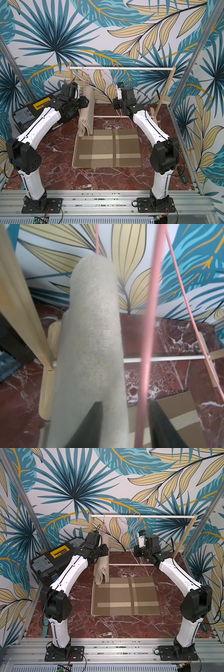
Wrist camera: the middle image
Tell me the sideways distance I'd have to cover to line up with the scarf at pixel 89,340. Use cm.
The arm's lateral step to align the jaws with the scarf at pixel 89,340 is 3.6cm left.
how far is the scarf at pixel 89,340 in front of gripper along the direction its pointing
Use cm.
Only counting the approach direction, the scarf at pixel 89,340 is forward of the fingertip plane by 5.1cm.
